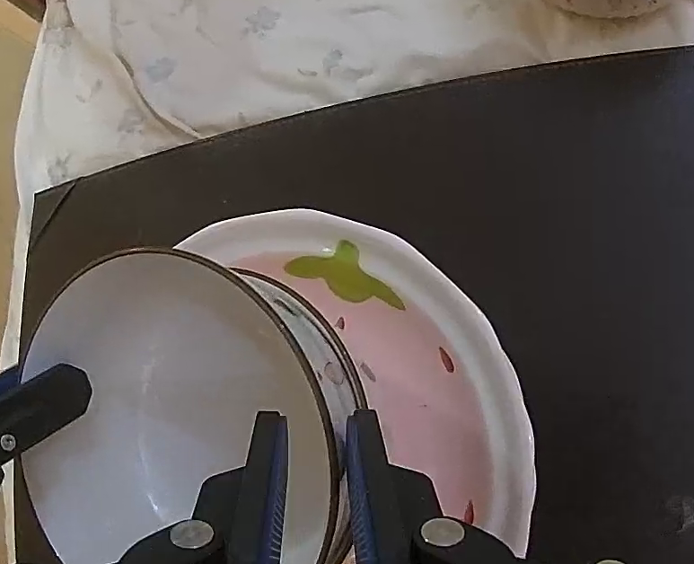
Question: Is the separation between the dark brown mat at (651,248) and the camera under 0.1 m? Answer in JSON.
Answer: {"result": false}

Question: Tell me the distance between the camera and the point at (73,194). Give it in meters. Answer in JSON.
Answer: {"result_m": 0.334}

Question: Is the point at (217,167) at a shallower depth than the pink strawberry-pattern plate at (427,372)? Answer in JSON.
Answer: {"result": false}

Question: Looking at this photo, what's the depth of the point at (276,154), in meters? Answer in JSON.
Answer: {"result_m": 0.274}

Question: 0.5 m: is the point at (369,168) farther than that from the camera? Answer in JSON.
Answer: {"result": false}

Question: Checking: how far is the point at (461,17) from my camera right now, in meters? Answer in JSON.
Answer: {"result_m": 0.249}

Question: Camera-wise, the point at (633,319) or the point at (97,173), which is closer? Answer in JSON.
Answer: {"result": "point at (633,319)"}

